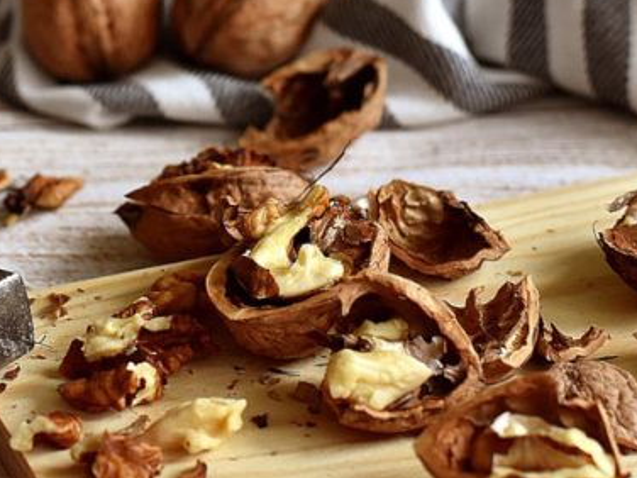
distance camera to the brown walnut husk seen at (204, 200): 22 inches
